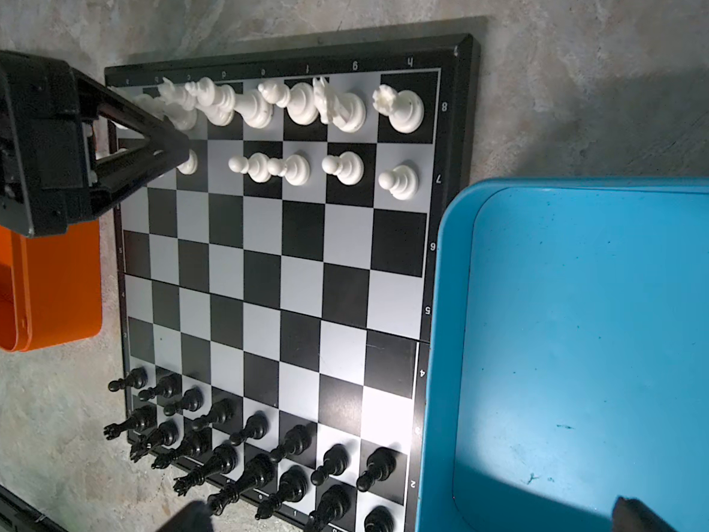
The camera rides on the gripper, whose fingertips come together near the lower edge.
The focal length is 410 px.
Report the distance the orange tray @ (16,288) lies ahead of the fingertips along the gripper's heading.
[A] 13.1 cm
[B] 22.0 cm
B

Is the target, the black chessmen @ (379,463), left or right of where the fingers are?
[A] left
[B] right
A

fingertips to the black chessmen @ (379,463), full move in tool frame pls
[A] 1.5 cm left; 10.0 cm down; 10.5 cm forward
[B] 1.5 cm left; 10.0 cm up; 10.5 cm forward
A

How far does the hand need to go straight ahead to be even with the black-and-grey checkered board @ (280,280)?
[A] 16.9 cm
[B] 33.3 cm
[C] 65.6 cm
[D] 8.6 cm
A

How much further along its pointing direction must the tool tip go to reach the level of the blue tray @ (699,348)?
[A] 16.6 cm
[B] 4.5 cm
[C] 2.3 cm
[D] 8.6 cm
D

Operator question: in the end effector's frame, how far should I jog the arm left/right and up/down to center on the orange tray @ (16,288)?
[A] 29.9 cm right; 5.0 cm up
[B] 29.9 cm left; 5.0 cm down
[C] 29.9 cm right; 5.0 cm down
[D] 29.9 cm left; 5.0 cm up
B

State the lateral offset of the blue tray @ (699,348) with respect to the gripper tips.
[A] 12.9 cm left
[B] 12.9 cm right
B

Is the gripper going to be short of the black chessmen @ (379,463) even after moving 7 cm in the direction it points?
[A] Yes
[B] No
A

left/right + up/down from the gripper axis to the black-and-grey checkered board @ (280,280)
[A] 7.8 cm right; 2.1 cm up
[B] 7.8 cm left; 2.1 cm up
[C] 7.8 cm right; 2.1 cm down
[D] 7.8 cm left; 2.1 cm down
D

